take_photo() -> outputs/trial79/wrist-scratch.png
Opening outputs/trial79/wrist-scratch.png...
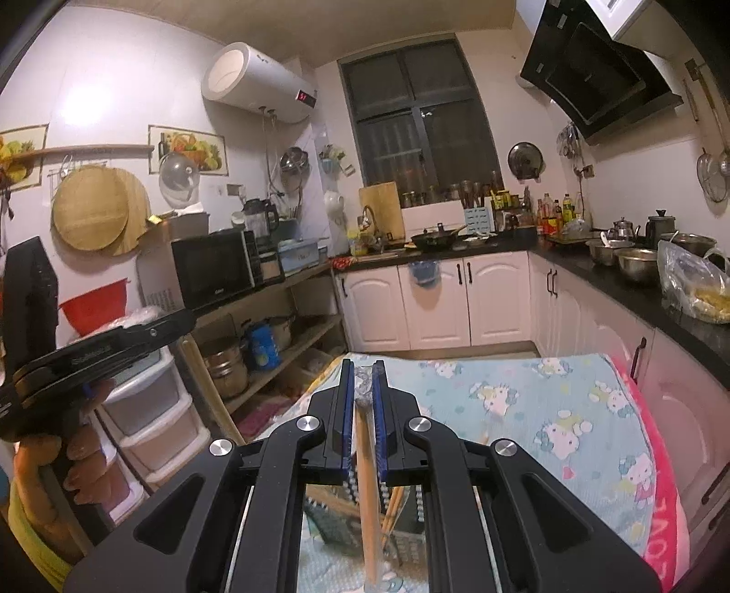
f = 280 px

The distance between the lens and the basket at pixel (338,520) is 0.8 feet.
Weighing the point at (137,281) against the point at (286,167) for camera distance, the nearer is the point at (137,281).
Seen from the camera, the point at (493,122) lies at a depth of 5.6 feet.
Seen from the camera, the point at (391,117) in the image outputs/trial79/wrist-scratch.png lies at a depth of 6.9 feet.
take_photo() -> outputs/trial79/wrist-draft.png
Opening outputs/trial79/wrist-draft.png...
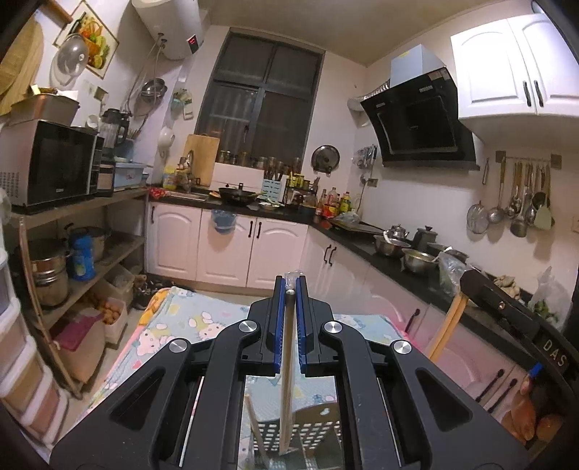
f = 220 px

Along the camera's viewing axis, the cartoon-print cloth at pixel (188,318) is 1.7 feet out.
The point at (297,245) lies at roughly 5.8 feet from the camera.
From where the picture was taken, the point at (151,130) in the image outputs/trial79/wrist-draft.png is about 4.8 feet away.
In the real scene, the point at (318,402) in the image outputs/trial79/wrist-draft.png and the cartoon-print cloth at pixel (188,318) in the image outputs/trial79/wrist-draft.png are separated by 1.3 feet, point to point.
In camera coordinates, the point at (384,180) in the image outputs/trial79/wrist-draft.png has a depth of 5.8 feet.
